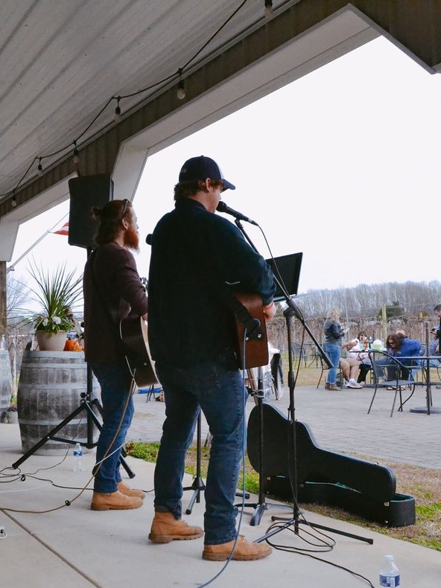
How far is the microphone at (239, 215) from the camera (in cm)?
296.3
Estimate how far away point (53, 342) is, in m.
5.205
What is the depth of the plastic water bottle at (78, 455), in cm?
467.2
